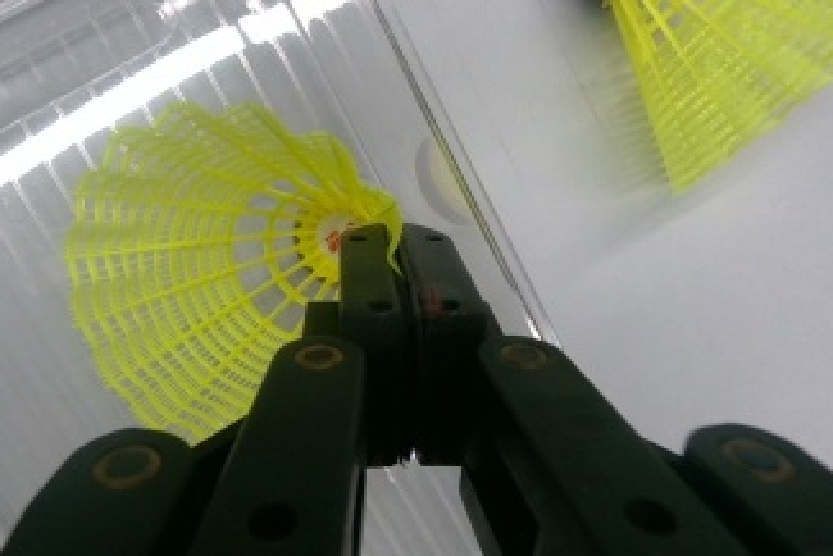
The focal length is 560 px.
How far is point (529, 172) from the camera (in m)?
0.194
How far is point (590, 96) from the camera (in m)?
0.205
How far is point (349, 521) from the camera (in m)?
0.055
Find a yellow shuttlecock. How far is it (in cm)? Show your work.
Pixel: (219, 201)
Opposite edges: (97, 364), (306, 134)
Apparent size = √((306 − 97)² + (364 − 134)²) = 311 px
True size ≈ 8.9 cm
Distance from the camera = focal length × true size / apparent size = 560 × 8.9 / 311 = 16.0 cm
